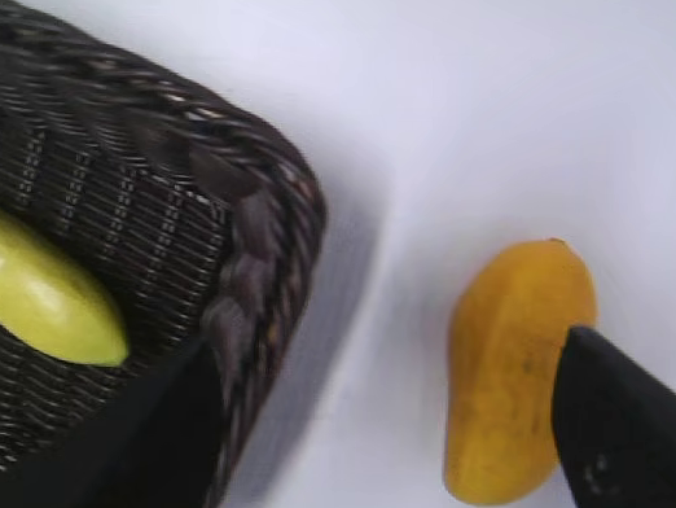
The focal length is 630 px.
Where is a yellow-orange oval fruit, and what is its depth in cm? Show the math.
Location: (513, 319)
Endpoints: (475, 503), (543, 241)
Span in pixels = √((543 − 475)² + (503 − 241)²) = 271 px
Physical span ≈ 10.7 cm
Distance from the camera = focal length × physical span ÷ span in pixels = 630 × 10.7 ÷ 271 = 24.9 cm
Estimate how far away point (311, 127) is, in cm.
27.5
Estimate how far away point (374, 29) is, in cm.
27.1
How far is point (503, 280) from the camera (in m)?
0.246
